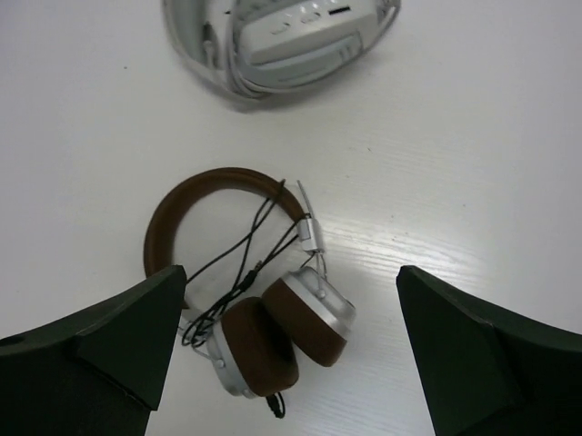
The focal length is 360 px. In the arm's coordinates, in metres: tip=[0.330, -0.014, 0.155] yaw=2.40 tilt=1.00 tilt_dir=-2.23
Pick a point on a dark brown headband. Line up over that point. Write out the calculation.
Dark brown headband: at (201, 185)
Where the gripper would land: (313, 273)
Offset right in the image ~ -0.102 m
Offset up in the image ~ 0.077 m
Image right, in the arm's axes = (cos(yaw), sin(yaw)) = (cos(2.40), sin(2.40)) = (-0.737, 0.675)
Image up, in the arm's axes = (-sin(yaw), cos(yaw)) = (-0.675, -0.737)
Move = offset right * image right + offset up * image up = -0.102 * (-0.737, 0.675) + 0.077 * (-0.675, -0.737) = (0.023, -0.126) m
Target = tip + move = (0.330, -0.014) + (0.023, -0.126) = (0.353, -0.140) m
Length of the move = sqrt(0.023**2 + (-0.126)**2) = 0.128 m
Lined up already (within 0.02 m)? 0.128 >= 0.02, so no
